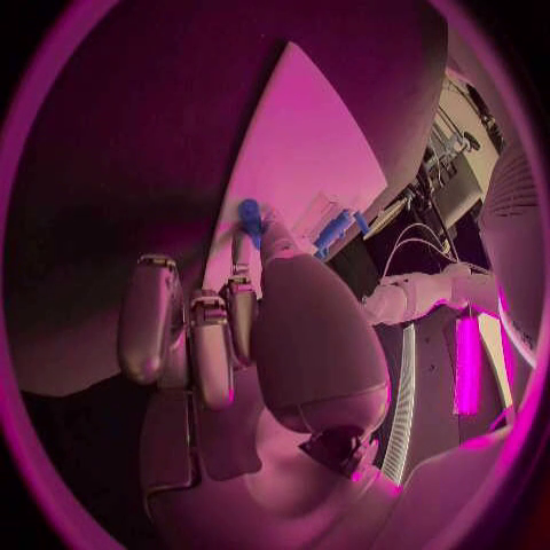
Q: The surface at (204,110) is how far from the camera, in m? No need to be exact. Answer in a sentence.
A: Judging by eye, the surface at (204,110) is 0.05 m from the camera.
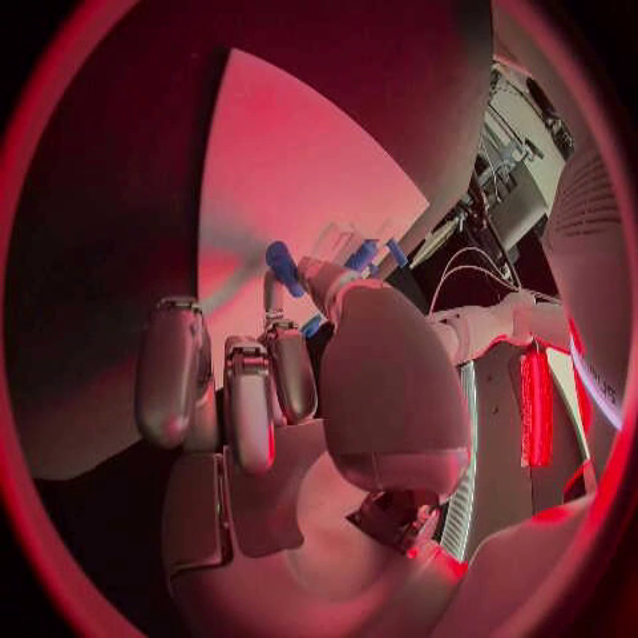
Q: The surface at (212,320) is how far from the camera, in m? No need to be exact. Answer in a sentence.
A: Judging by eye, the surface at (212,320) is 0.14 m from the camera.
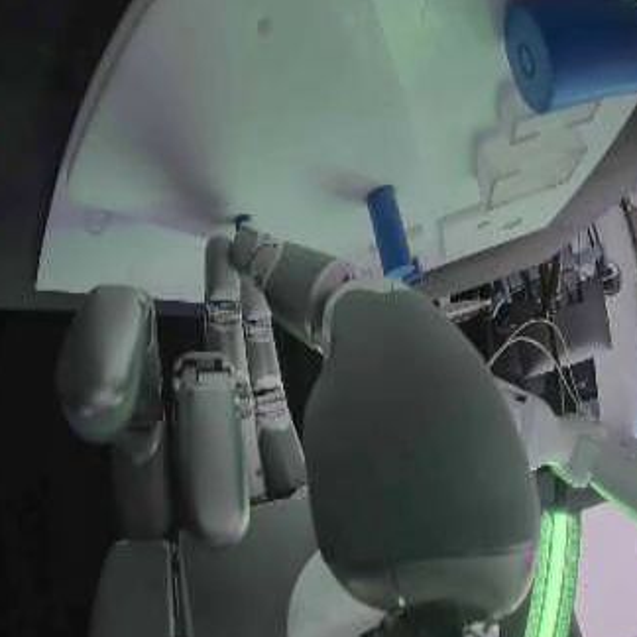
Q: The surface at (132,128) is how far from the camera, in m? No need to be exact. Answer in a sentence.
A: Judging by eye, the surface at (132,128) is 0.07 m from the camera.
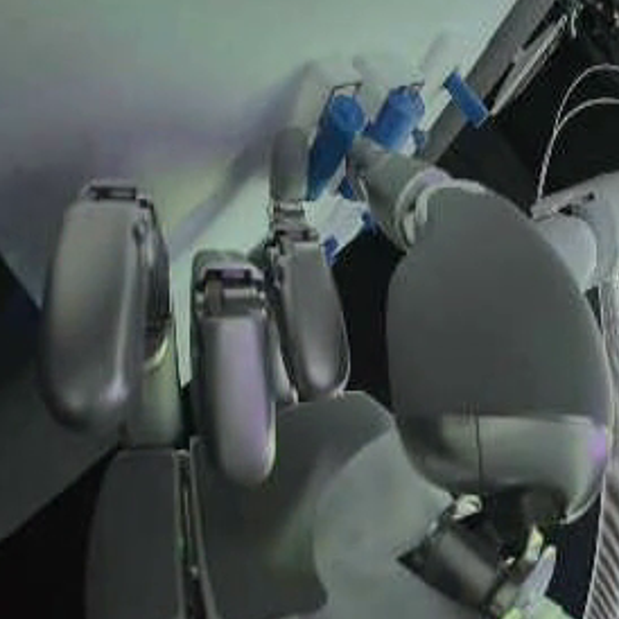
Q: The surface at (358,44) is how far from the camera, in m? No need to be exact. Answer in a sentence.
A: Judging by eye, the surface at (358,44) is 0.11 m from the camera.
